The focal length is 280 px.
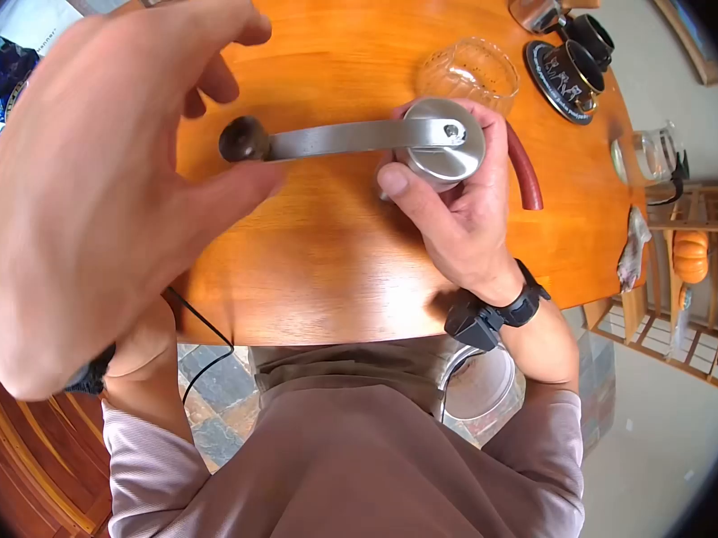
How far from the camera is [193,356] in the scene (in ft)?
3.231

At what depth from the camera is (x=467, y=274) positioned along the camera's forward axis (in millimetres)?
179

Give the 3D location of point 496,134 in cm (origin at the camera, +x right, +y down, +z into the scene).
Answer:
(8.3, -7.9, 13.5)

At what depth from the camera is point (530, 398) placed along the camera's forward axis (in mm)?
266

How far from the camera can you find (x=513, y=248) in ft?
0.928

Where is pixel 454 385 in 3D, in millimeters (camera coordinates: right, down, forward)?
(383, 460, 974)

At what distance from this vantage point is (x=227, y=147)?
0.110 m

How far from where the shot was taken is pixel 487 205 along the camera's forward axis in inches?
5.89

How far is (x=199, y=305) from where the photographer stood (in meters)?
0.245

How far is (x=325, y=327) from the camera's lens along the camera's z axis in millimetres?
269

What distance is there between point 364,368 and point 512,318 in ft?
0.954

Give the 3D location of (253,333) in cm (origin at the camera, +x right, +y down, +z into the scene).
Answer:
(-10.5, 6.6, 25.9)

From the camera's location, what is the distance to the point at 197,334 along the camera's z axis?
25.8 centimetres
